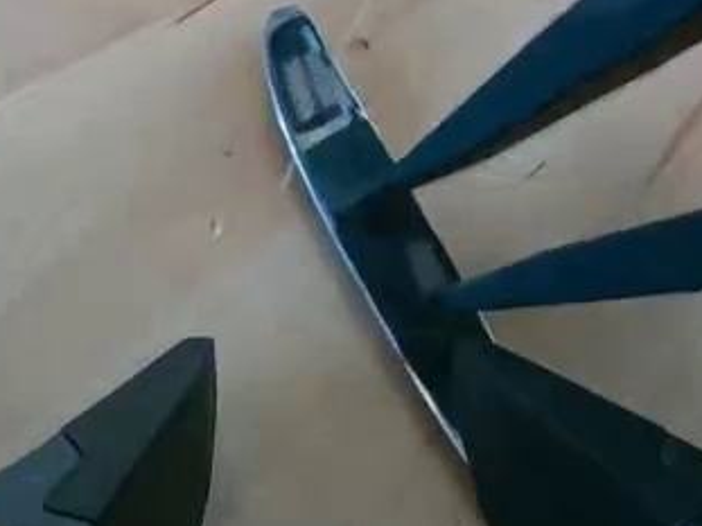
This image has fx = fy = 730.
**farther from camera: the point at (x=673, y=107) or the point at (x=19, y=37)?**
point at (x=673, y=107)

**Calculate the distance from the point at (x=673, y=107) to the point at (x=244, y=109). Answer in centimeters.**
12.7

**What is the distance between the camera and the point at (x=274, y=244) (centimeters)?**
13.5

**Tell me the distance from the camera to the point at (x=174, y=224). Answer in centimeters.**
12.7

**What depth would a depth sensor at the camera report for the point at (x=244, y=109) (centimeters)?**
14.1

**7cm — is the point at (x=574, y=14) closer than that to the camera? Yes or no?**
No.

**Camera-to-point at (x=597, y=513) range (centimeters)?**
7.2

